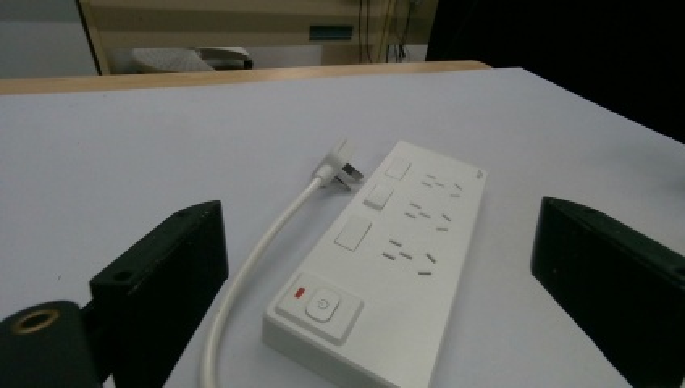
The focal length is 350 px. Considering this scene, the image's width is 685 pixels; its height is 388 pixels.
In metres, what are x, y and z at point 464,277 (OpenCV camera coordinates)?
(0.083, 0.057, 0.241)

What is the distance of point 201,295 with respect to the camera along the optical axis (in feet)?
0.274

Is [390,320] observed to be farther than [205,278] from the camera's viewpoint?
Yes

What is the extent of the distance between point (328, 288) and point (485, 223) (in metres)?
0.163

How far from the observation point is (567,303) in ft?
0.279

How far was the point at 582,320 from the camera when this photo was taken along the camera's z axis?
0.081 metres

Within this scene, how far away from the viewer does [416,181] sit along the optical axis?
278 mm

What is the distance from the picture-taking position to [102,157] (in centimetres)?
28.6

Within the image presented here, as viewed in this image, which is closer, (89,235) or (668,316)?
(668,316)

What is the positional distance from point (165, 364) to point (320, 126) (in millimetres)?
323

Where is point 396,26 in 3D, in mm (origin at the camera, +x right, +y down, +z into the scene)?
(248, -773, 1611)

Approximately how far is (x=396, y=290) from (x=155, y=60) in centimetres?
186.2

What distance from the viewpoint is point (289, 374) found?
0.576 ft

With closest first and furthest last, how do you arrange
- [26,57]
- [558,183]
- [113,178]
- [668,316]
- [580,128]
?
1. [668,316]
2. [113,178]
3. [558,183]
4. [580,128]
5. [26,57]

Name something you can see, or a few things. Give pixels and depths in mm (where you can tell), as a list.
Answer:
- white cord (252, 256)
- white plug (343, 168): 286 mm

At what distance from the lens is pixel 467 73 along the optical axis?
0.588 m

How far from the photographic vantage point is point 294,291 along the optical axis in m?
0.182

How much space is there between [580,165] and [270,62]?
2041mm
